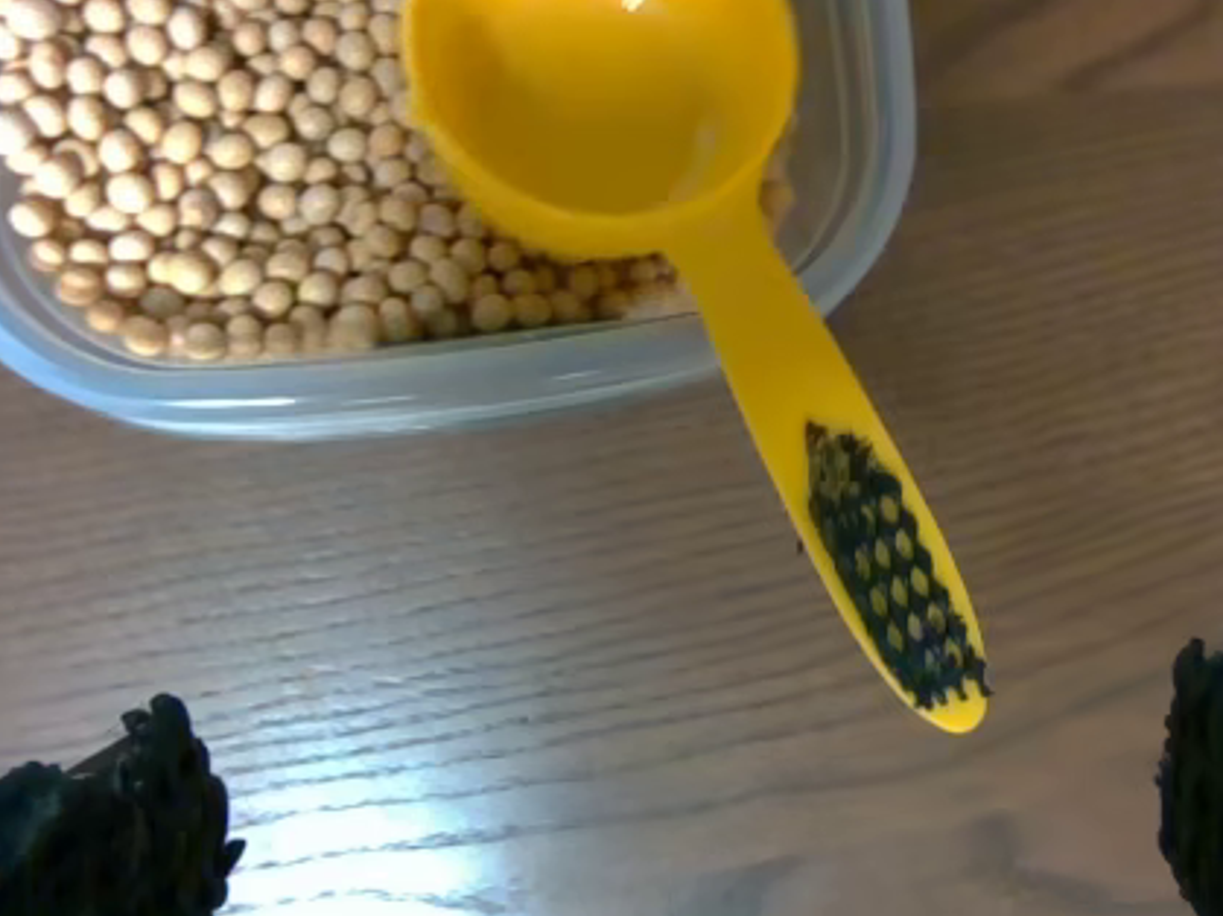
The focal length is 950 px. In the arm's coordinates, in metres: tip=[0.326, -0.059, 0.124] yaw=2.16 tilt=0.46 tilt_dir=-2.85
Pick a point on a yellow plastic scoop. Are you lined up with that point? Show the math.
Yellow plastic scoop: pixel (599, 36)
Where the gripper would land: (581, 594)
Offset right in the image ≈ 0.000 m
Offset up in the image ≈ 0.107 m
Image right, in the arm's axes = (cos(yaw), sin(yaw)) = (cos(2.16), sin(2.16)) = (-0.556, 0.831)
Image up, in the arm's axes = (-sin(yaw), cos(yaw)) = (-0.831, -0.556)
Move = offset right × image right + offset up × image up = 0.000 × (-0.556, 0.831) + 0.107 × (-0.831, -0.556) = (-0.089, -0.059) m
Target = tip + move = (0.326, -0.059) + (-0.089, -0.059) = (0.237, -0.118) m
Distance to move = √((-0.089)² + (-0.059)²) = 0.107 m
Lined up (within 0.02 m)? 0.107 ≥ 0.02, so no
